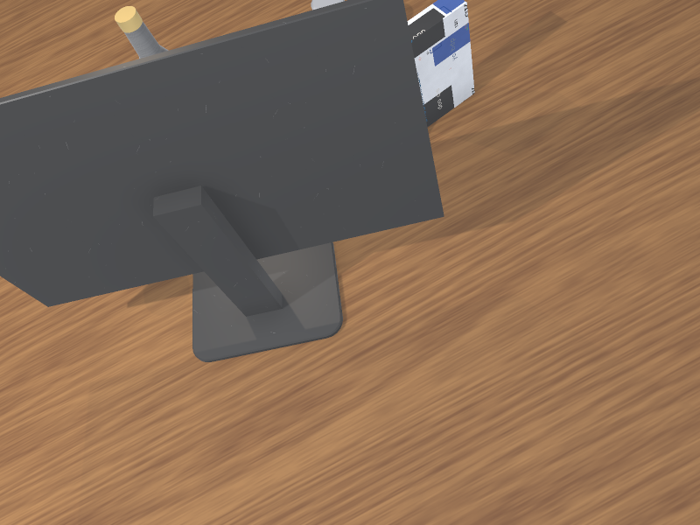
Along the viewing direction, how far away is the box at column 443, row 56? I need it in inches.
About 35.9 inches.

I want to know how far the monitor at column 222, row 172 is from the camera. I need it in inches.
About 26.4 inches.

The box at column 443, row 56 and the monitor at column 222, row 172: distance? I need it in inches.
About 16.2 inches.

